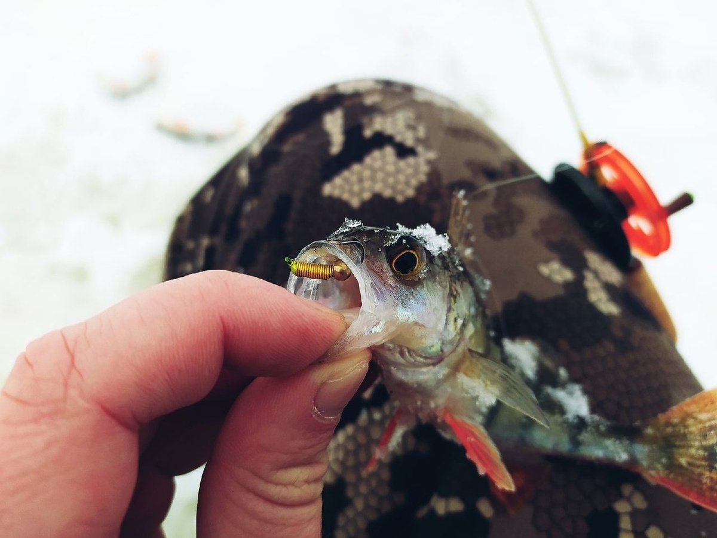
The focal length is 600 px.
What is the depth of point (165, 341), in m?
0.110
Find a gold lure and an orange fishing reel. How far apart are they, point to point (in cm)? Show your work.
Gold lure: at (319, 269), depth ≈ 11.2 cm
Orange fishing reel: at (615, 204), depth ≈ 20.1 cm
Difference across the image ≈ 9.5 cm
Depth difference = 20.1 − 11.2 = 8.9 cm
Distance = √(difference across the image² + depth difference²) = √(9.5² + 8.9²) = 13.0 cm
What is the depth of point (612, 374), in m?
0.171
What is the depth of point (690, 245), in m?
0.289
